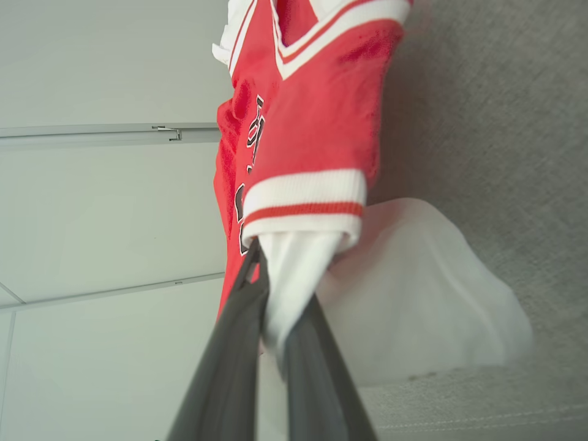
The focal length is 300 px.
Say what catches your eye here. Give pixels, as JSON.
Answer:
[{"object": "jersey", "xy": [317, 123]}]

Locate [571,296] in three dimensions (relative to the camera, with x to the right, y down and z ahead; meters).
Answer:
(0.094, 0.026, 0.109)

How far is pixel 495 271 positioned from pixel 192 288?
4.738 ft

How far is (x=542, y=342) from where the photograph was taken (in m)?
0.123

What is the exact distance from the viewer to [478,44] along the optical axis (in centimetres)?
10.6

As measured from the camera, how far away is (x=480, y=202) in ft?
0.401

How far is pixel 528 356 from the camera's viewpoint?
129mm

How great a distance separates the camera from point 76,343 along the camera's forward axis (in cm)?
112.9

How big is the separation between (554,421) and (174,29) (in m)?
0.770

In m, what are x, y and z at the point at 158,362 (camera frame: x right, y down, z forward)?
(-0.563, 0.595, 1.196)

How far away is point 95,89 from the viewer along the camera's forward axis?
2.091 feet

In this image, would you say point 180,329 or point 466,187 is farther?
point 180,329

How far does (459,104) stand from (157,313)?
1.440 m

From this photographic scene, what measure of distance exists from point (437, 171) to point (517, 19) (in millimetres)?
56

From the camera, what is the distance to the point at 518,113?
0.103 meters

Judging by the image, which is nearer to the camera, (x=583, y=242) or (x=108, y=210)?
(x=583, y=242)

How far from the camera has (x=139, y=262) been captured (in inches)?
48.10

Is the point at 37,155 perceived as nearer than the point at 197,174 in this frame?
Yes
